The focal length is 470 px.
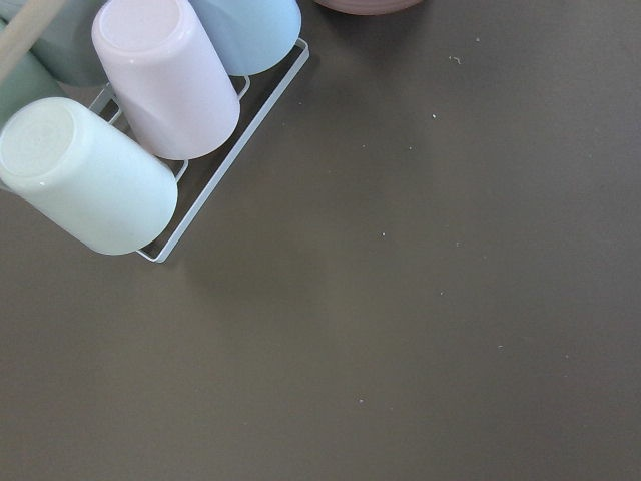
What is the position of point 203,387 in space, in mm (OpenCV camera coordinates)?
(-95, 117, 380)

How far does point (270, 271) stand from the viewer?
39.0cm

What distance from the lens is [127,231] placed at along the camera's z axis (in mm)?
290

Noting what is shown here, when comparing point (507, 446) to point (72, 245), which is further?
point (72, 245)

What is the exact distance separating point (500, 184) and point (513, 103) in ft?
0.24

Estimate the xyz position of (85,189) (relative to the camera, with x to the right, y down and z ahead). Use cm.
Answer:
(-12.8, -2.9, 25.3)

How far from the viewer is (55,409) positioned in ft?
1.26

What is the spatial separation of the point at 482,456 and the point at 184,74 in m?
0.34

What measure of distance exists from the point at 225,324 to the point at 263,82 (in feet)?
0.70

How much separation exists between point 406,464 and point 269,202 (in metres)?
0.24

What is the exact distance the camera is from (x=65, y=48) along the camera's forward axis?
0.963ft

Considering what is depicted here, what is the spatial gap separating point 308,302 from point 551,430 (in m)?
0.21

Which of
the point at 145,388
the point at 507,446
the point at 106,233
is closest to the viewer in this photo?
the point at 106,233

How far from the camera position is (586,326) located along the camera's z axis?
0.37 m

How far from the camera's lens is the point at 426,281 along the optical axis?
14.95 inches

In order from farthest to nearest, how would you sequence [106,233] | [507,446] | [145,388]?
1. [145,388]
2. [507,446]
3. [106,233]

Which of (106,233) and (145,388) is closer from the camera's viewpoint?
(106,233)

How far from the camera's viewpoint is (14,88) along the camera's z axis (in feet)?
0.93

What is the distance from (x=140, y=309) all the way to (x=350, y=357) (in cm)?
18.0

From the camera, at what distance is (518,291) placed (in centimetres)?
37.3

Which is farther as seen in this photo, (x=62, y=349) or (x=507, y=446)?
(x=62, y=349)

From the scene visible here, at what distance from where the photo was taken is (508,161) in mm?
389

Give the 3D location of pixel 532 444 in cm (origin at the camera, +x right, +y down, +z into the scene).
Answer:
(16.2, 15.4, 35.6)
